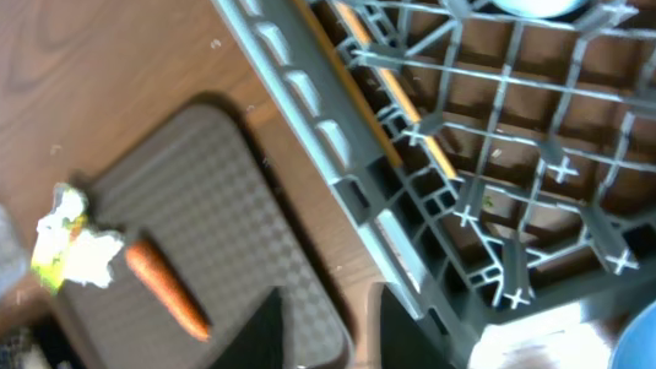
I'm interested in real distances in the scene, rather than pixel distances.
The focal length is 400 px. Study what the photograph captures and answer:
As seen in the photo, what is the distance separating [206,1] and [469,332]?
13.83 inches

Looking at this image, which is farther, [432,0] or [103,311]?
[103,311]

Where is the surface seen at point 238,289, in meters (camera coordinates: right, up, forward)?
(-0.095, -0.111, 0.422)

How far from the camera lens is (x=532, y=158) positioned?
282mm

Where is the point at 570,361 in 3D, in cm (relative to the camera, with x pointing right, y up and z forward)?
(18.4, -13.4, 30.6)

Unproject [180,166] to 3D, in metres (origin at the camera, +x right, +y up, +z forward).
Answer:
(-0.154, 0.019, 0.414)

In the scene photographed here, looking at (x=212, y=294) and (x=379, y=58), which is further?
(x=212, y=294)

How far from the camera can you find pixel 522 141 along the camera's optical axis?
27.8 cm

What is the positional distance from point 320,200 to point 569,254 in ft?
0.644

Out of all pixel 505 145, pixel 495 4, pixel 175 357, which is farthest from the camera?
pixel 175 357

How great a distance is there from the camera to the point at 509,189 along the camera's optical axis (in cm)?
29.0

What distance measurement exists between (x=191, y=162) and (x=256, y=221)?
0.304ft

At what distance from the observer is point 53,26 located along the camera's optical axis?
44.9 cm

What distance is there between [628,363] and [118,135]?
50.6cm

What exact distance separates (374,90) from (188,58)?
19.3 cm

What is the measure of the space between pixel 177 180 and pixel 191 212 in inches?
1.47

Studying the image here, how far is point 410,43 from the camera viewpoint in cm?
29.6

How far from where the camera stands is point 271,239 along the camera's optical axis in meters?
0.389

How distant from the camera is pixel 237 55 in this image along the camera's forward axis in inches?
14.18

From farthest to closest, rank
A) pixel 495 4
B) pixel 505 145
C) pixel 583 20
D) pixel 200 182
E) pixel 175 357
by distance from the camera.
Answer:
pixel 175 357 > pixel 200 182 > pixel 505 145 > pixel 495 4 > pixel 583 20

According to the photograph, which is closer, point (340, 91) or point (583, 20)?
point (583, 20)

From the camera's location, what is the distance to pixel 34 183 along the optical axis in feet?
1.742

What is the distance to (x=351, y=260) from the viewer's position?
36.2 cm
